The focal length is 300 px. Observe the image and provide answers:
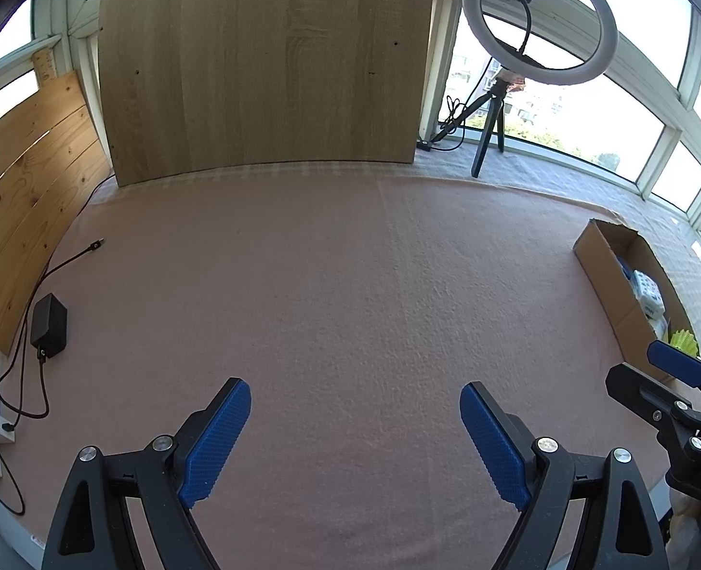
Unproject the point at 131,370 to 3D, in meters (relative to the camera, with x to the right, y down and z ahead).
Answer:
(-0.214, 0.080, 0.222)

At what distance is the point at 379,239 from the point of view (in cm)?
34.6

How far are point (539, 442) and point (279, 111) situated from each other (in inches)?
19.00

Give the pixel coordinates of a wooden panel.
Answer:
(27, 202)

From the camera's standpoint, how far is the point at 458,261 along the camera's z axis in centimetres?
33.1

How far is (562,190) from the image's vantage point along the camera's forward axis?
502mm

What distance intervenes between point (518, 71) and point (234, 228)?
0.516 metres

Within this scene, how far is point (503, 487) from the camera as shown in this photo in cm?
6.3

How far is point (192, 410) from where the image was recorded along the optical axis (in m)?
0.209

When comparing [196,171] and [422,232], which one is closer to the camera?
[422,232]

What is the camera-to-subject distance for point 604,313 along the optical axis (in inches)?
11.74

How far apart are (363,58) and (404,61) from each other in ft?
0.205

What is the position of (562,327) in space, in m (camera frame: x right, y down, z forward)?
(0.248, 0.047, 0.281)

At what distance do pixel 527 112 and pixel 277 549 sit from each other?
0.877 meters

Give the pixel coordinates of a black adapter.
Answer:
(48, 327)

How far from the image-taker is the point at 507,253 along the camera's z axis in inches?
13.68

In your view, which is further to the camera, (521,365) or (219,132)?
(219,132)

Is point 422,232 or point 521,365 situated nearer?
point 521,365

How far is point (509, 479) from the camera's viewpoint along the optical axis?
2.41 inches
